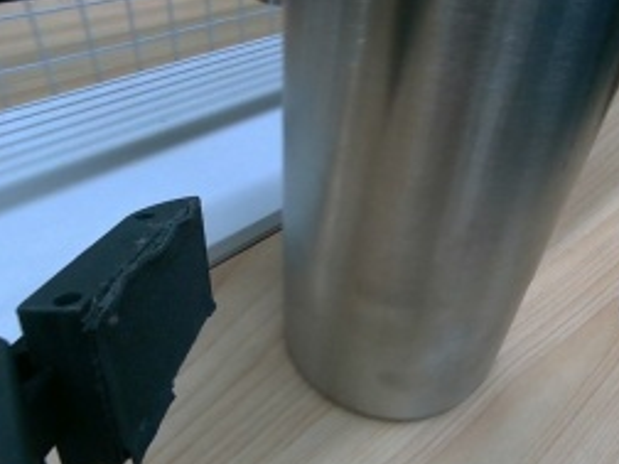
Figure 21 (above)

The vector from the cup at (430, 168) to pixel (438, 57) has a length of 2.5 cm.
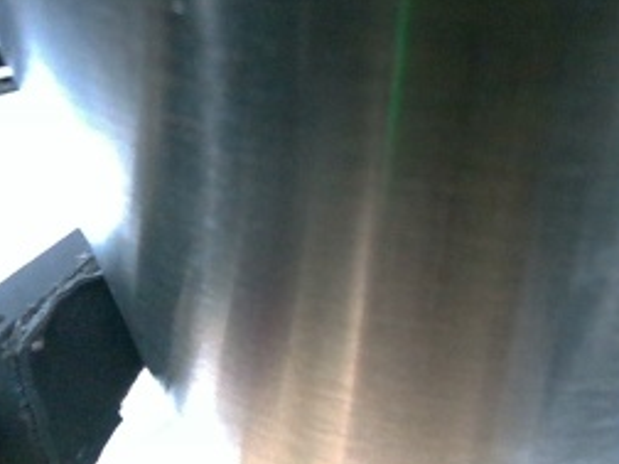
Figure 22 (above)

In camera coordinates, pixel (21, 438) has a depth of 6.9 cm.
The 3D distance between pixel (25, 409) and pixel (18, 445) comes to 0.6 cm.
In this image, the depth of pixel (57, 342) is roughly 7.0 cm.
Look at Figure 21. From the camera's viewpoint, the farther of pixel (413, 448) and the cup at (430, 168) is pixel (413, 448).
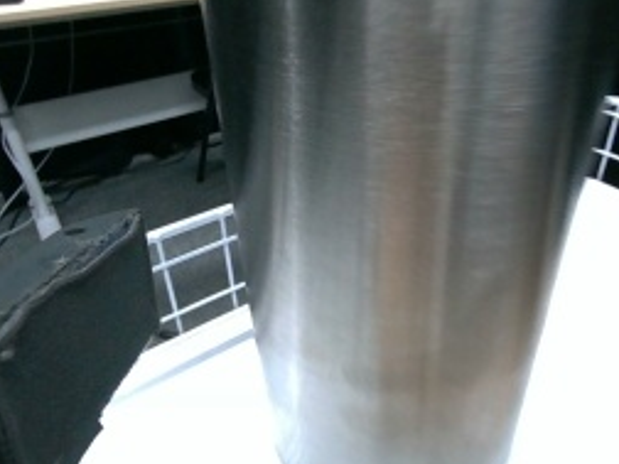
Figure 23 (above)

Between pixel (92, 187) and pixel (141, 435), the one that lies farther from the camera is pixel (92, 187).
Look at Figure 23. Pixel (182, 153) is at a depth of 229.6 cm.
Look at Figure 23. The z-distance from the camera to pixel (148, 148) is 222.0 cm.
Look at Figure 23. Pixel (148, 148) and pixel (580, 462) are 221.6 cm apart.
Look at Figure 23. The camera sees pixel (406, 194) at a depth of 9.5 cm.
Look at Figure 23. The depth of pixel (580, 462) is 16.4 cm.
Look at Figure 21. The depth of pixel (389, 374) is 16.7 cm.
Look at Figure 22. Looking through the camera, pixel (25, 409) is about 6.7 cm away.
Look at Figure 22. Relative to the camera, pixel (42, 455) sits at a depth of 7.0 cm.
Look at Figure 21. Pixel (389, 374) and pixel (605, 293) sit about 13.6 cm from each other.
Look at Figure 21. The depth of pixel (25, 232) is 23.2 cm.
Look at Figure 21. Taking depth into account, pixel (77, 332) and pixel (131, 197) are 19.1 cm apart.
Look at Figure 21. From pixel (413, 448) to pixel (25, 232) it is 17.6 cm.
